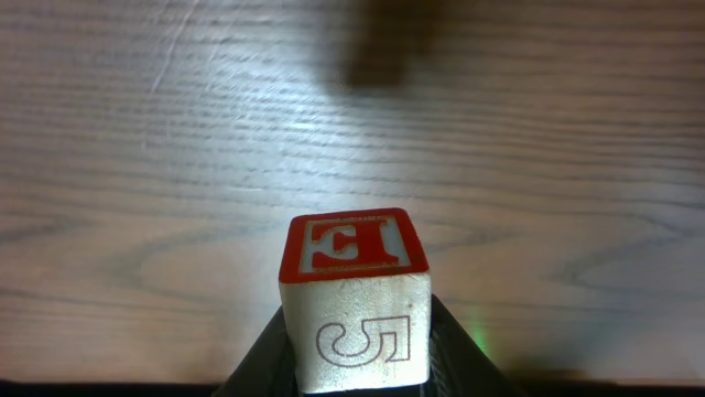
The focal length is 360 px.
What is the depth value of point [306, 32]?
0.104 meters.
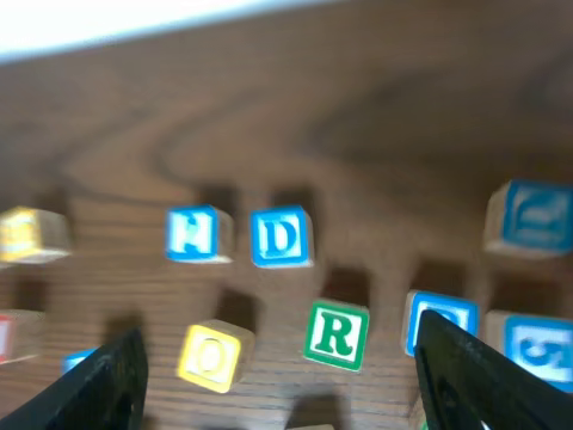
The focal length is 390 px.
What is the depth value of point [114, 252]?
0.267 meters.
